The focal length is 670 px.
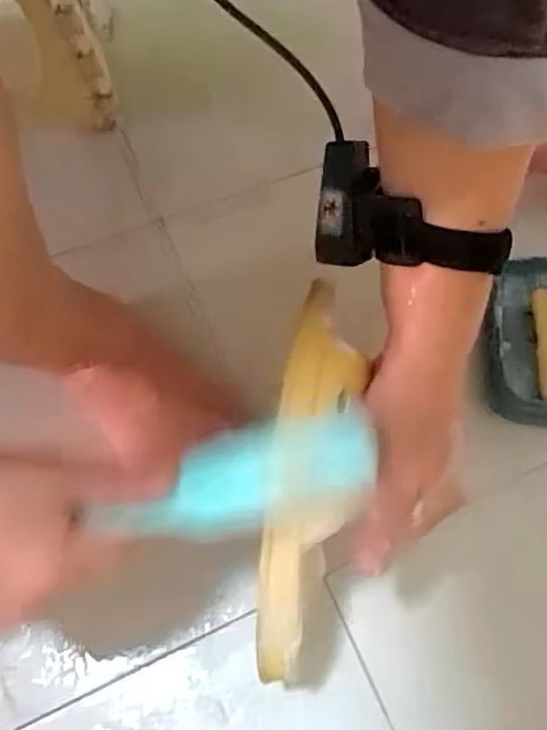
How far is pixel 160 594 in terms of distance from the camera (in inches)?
15.65

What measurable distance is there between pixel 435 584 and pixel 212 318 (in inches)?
10.55

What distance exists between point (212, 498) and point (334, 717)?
0.588 feet

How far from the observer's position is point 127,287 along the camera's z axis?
22.13 inches

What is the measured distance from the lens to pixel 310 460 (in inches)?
13.59

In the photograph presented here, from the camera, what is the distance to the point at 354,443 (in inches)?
13.40

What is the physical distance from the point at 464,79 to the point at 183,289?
0.34 meters

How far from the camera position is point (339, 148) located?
0.37m

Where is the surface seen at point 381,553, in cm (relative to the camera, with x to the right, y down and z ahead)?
(6.2, 10.1, 36.2)

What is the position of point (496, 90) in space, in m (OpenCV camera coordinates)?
(0.099, -0.121, 0.275)

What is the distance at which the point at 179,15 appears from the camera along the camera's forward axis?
71.2 centimetres

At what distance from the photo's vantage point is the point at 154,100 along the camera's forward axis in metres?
0.68

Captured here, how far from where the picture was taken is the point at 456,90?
0.900ft

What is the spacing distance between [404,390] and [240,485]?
0.10m

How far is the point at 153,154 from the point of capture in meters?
0.66

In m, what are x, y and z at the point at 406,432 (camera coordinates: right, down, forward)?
(0.074, 0.034, 0.349)

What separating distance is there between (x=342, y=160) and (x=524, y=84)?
0.373 feet
